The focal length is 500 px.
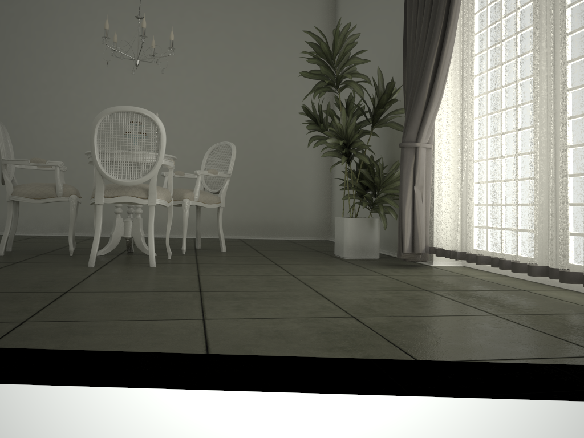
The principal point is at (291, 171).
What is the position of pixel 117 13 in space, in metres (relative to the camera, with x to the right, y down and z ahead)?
(-2.27, -2.05, 6.55)

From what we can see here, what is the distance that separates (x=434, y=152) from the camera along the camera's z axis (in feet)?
12.9

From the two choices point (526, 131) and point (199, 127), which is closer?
point (526, 131)

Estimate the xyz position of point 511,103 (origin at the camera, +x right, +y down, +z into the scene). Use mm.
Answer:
(1307, -404, 2993)

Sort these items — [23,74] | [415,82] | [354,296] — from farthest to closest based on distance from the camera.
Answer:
1. [23,74]
2. [415,82]
3. [354,296]

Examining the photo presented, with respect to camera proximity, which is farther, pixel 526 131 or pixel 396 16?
pixel 396 16

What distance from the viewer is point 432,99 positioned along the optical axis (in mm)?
3610

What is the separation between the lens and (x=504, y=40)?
303cm

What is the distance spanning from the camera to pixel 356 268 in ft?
12.0

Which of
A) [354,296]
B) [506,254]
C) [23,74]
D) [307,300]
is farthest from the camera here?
[23,74]

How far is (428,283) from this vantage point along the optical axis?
2974 mm

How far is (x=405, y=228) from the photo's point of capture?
373 centimetres

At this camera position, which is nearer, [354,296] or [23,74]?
[354,296]

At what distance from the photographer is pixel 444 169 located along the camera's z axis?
374 centimetres

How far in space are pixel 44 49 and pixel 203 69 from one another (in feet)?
6.51

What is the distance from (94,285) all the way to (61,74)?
182 inches

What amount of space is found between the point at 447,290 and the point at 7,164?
3.51 m

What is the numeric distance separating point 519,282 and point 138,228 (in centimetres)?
288

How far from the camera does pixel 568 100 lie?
2.48 m

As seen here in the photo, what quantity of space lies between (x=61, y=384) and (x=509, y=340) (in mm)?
1412

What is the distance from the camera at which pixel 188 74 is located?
6678 mm

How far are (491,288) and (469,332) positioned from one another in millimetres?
1197

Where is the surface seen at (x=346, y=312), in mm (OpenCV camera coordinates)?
(225, 581, 2077)
